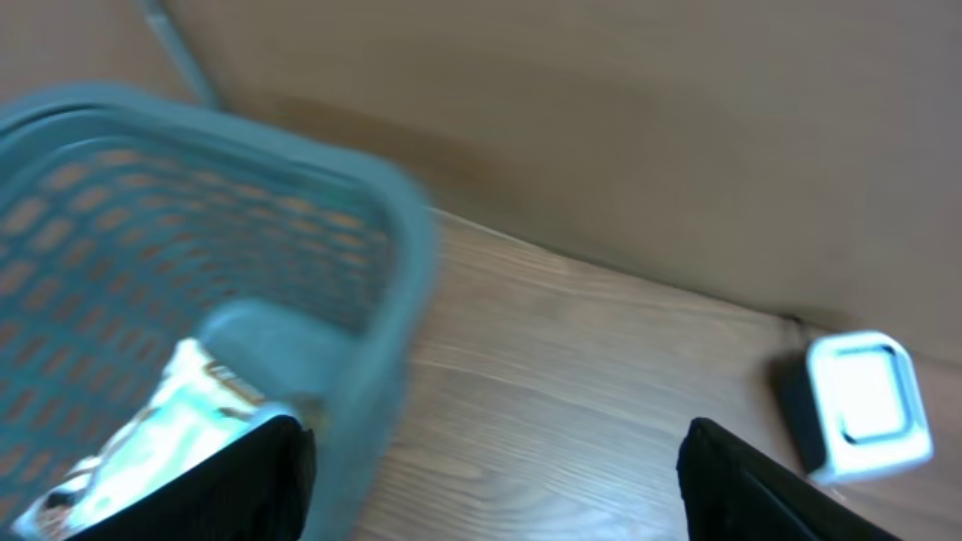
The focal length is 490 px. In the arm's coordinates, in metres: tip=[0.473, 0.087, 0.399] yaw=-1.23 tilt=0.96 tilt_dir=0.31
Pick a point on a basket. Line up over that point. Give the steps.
Basket: at (221, 232)
Where the gripper would land: (462, 520)
Gap right in the picture ≈ -0.203 m
Gap up in the picture ≈ 0.205 m
Picture right, in the arm's axes = (cos(yaw), sin(yaw)) = (cos(-1.23), sin(-1.23)) = (0.334, -0.942)
Picture up, in the arm's axes = (-sin(yaw), cos(yaw)) = (0.942, 0.334)
Move = gap right × picture right + gap up × picture up = -0.203 × (0.334, -0.942) + 0.205 × (0.942, 0.334) = (0.125, 0.260) m
New position = tip + move = (0.473, 0.087) + (0.125, 0.260) = (0.598, 0.347) m
Length of the move = √(0.125² + 0.260²) = 0.288 m
Already lined up (within 0.02 m)? 0.288 ≥ 0.02, so no
